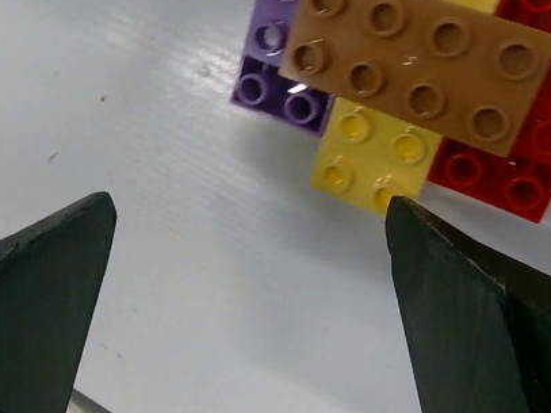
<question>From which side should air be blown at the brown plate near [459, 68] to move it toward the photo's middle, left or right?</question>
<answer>Right.</answer>
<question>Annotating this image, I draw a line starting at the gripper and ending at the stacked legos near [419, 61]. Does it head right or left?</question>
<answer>Right.</answer>
